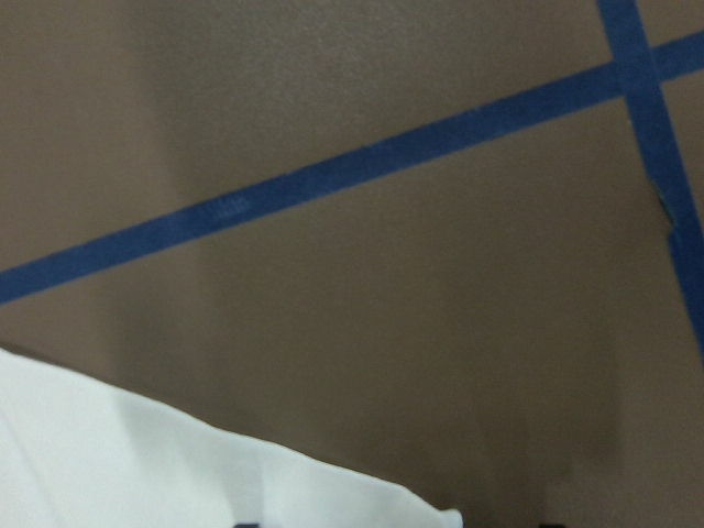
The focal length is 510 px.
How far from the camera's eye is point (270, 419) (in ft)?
0.520

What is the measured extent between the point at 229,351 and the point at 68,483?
0.070 m

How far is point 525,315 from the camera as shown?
0.149 metres

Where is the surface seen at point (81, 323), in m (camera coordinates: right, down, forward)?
(-0.087, 0.020, 0.162)

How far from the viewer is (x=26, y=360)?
0.163 metres

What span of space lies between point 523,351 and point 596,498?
0.049 m

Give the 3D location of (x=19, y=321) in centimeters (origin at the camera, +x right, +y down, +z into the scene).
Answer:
(-10.8, 1.9, 16.4)

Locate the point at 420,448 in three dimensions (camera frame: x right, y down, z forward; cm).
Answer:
(2.0, 5.6, 15.4)

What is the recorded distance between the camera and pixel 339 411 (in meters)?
0.156

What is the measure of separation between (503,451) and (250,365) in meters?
0.081

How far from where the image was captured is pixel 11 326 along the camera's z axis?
16.5 centimetres

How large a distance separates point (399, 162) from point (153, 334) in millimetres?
93

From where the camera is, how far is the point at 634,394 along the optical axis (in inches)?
5.80

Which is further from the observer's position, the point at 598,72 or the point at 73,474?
the point at 73,474

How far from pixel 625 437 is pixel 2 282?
0.198 meters

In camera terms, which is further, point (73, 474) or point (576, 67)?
point (73, 474)

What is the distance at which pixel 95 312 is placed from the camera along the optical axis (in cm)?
16.2

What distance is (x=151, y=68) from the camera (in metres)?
0.155

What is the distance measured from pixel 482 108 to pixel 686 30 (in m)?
0.059

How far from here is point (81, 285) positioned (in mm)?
161
